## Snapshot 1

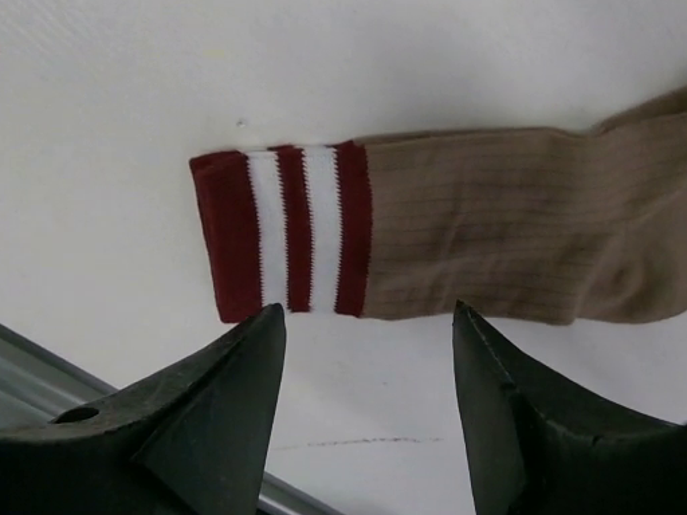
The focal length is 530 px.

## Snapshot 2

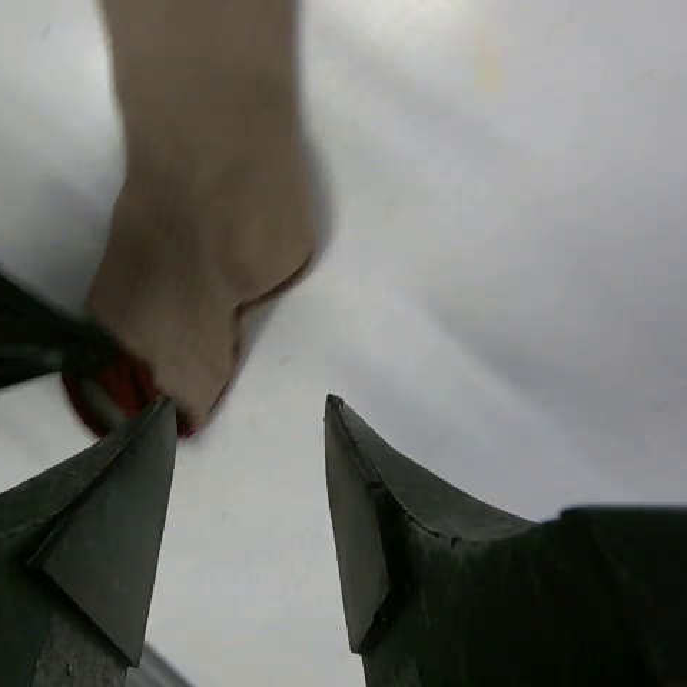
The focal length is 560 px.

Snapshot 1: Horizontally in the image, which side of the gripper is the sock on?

right

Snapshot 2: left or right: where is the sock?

left

